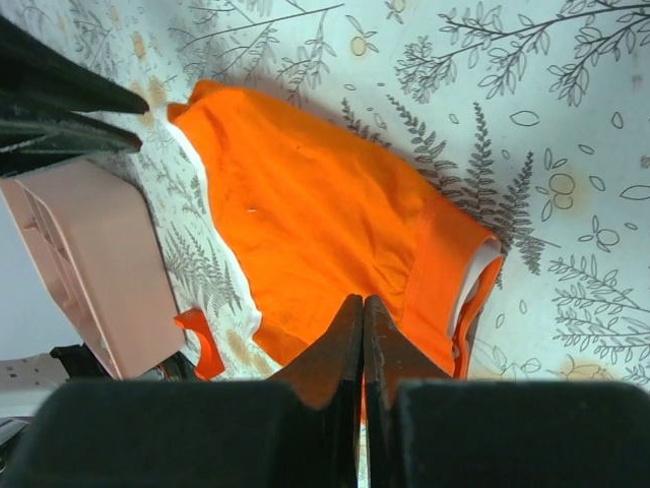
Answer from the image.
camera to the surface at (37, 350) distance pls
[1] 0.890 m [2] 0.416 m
[1]
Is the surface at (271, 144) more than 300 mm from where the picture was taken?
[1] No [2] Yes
[1]
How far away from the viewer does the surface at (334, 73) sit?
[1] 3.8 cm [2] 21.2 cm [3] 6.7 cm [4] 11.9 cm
[2]
